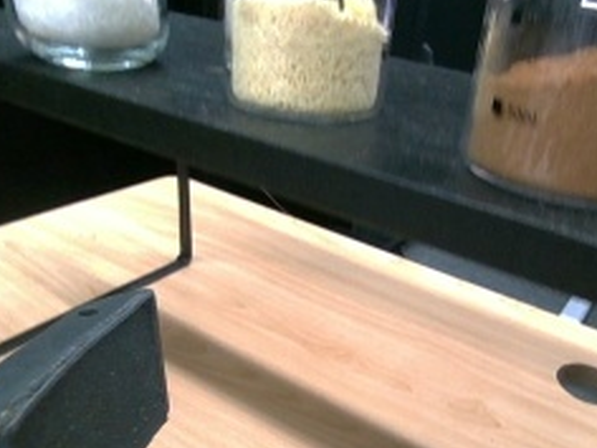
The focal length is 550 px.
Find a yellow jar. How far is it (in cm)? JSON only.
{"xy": [304, 44], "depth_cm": 17.2}
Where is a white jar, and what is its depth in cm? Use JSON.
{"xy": [87, 8], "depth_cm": 20.3}
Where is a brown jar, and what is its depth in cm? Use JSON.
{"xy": [583, 110], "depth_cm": 12.9}
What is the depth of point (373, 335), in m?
0.452
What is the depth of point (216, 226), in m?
0.589
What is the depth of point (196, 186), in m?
0.678
